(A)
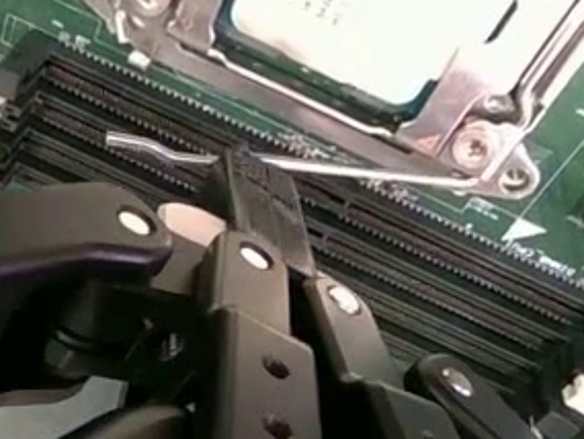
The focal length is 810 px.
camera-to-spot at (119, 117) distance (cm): 17.5
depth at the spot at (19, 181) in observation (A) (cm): 18.3
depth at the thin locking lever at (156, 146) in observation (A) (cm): 17.6
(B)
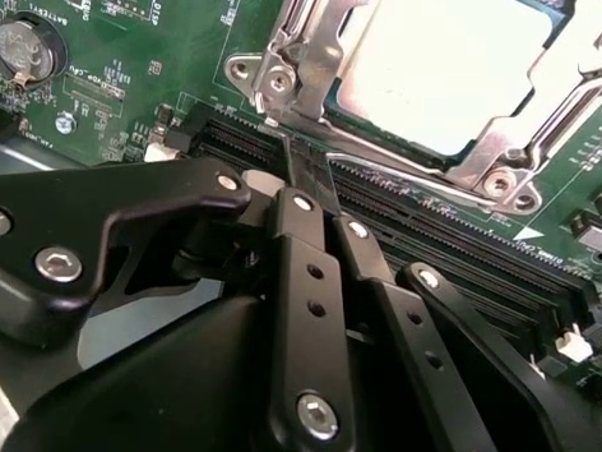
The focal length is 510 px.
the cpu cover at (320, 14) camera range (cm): 12.6
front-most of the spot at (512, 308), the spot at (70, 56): spot at (70, 56)
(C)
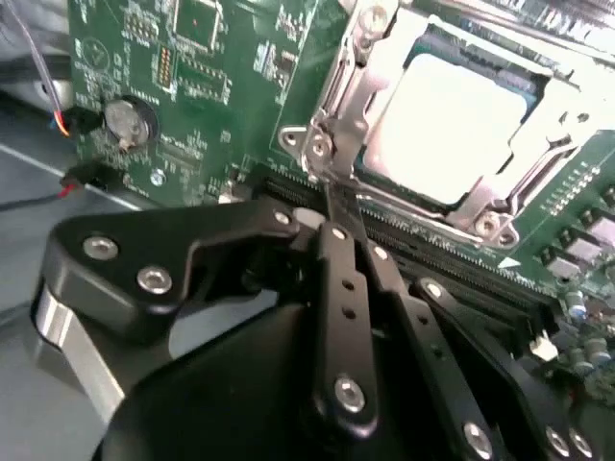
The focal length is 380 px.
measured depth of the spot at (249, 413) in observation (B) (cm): 6.9
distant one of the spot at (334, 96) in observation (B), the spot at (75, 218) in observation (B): spot at (334, 96) in observation (B)
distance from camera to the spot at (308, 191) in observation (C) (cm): 15.8
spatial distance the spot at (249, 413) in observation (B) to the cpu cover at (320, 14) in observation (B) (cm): 9.8
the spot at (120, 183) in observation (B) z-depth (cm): 9.2
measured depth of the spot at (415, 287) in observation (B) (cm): 11.8
